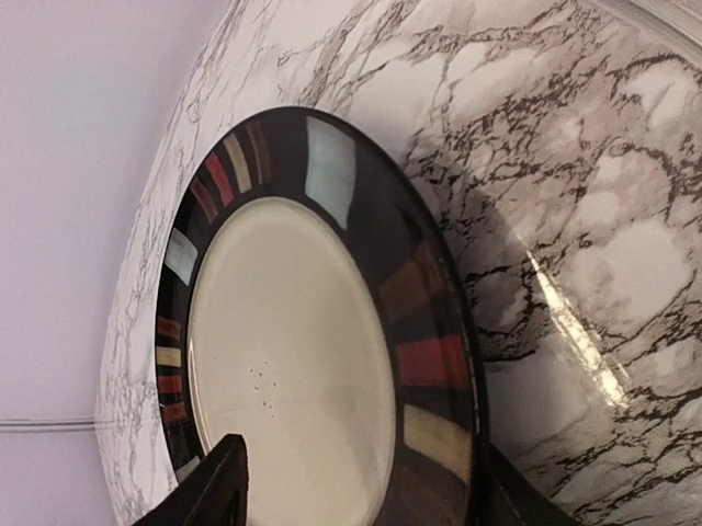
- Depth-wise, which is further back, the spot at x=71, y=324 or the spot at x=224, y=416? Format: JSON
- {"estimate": "spot at x=71, y=324"}
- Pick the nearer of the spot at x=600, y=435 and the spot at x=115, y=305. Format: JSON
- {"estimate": "spot at x=600, y=435"}
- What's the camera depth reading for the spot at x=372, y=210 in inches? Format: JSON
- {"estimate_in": 3.9}
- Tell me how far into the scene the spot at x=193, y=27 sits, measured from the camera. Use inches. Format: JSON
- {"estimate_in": 11.9}
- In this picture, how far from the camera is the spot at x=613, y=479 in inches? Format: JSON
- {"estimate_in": 2.6}
